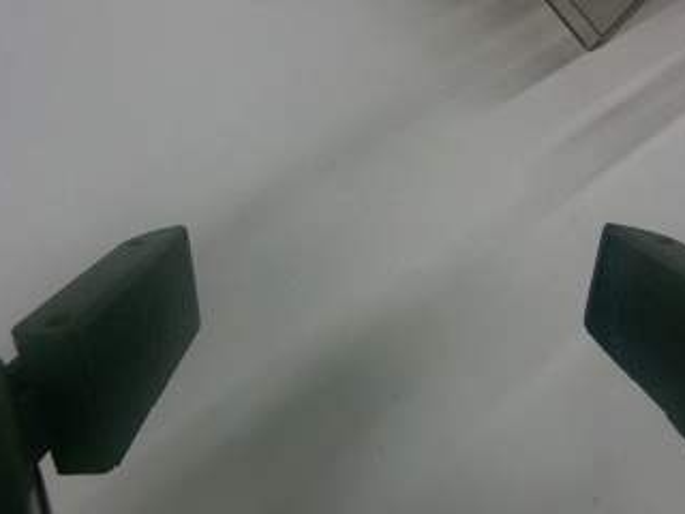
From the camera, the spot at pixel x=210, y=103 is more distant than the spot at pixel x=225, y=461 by 3.7 centimetres.
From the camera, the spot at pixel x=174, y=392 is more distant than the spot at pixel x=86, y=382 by 6.7 centimetres.
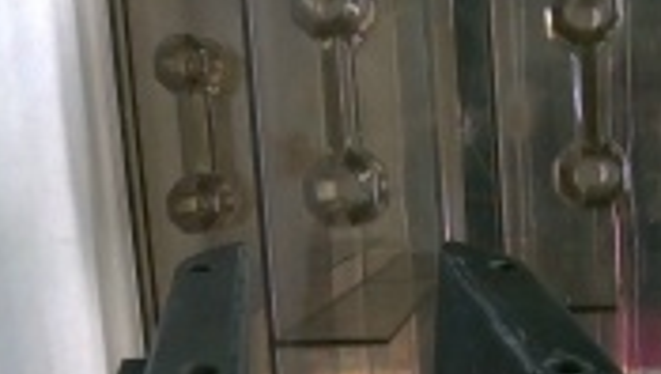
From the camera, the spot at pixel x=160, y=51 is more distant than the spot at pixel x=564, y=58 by 2.8 centimetres.
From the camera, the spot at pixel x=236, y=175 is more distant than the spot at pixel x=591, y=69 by 2.3 centimetres.
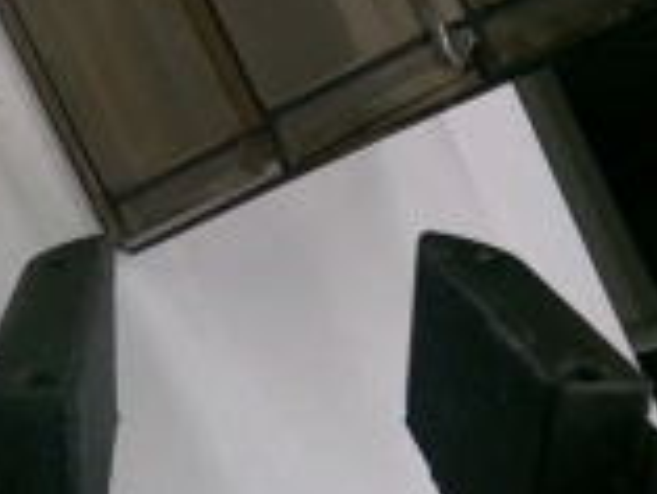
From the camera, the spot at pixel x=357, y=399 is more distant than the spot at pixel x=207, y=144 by 6.6 centimetres.
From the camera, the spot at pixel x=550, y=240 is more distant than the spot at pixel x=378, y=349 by 14.4 centimetres.
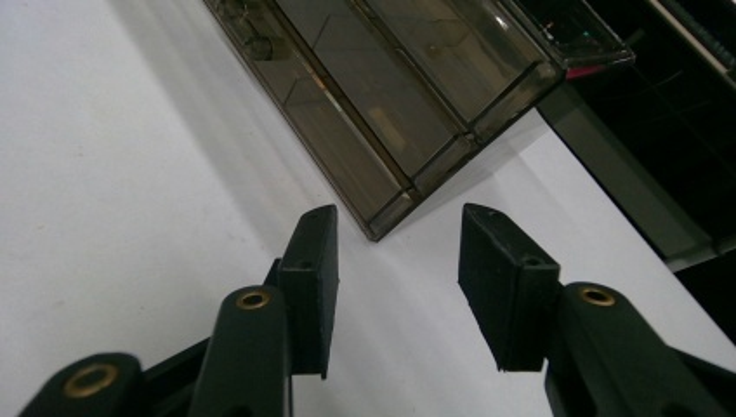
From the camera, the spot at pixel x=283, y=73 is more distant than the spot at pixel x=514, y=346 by 10.1 centimetres.
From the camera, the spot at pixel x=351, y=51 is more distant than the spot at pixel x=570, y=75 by 4.4 centimetres.
